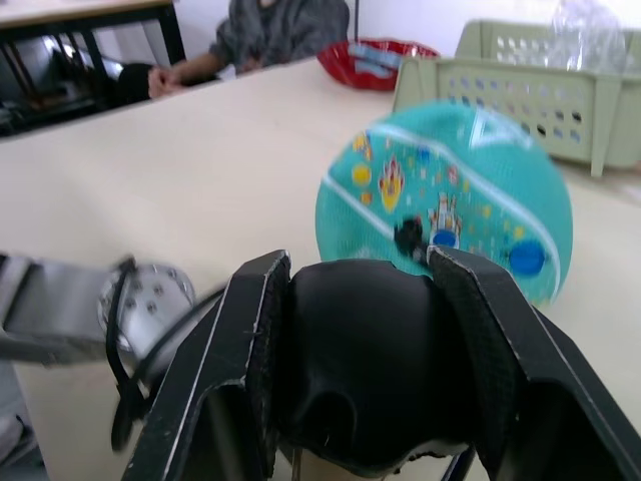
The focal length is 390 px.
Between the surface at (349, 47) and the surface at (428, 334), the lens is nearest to the surface at (428, 334).
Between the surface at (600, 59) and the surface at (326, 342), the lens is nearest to the surface at (326, 342).
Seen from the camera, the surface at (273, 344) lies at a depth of 2.9 inches.
